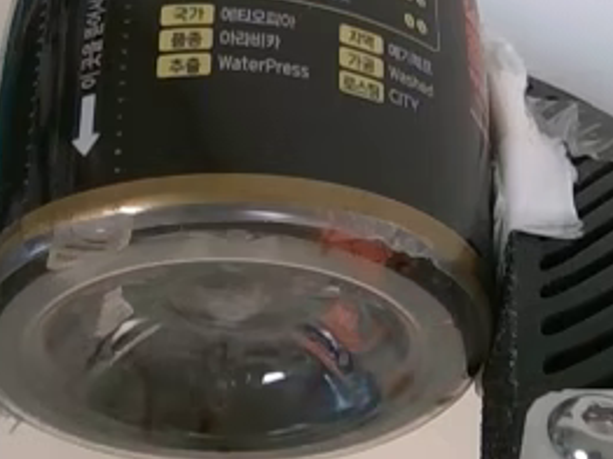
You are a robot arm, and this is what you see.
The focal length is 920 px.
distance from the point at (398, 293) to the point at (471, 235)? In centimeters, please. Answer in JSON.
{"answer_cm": 0.9}
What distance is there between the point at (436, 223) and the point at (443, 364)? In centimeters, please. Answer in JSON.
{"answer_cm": 2.0}
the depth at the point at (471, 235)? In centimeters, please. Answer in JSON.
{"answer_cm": 9.3}
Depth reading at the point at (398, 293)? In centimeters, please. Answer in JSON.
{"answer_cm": 9.2}
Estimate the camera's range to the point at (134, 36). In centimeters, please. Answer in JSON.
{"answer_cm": 8.9}
